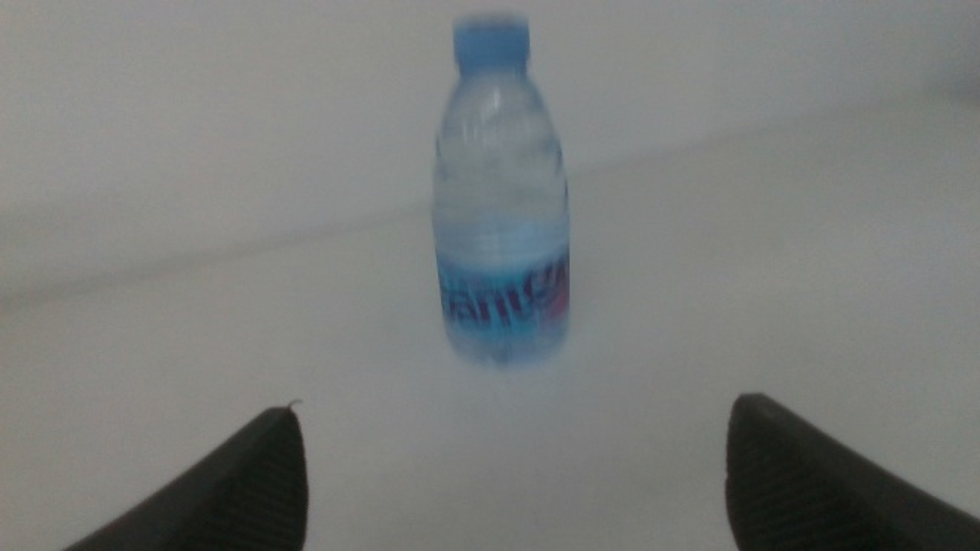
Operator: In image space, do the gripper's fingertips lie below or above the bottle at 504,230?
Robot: below
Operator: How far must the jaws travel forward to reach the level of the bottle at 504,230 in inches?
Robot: 7.1
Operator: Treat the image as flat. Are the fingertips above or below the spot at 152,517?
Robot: above
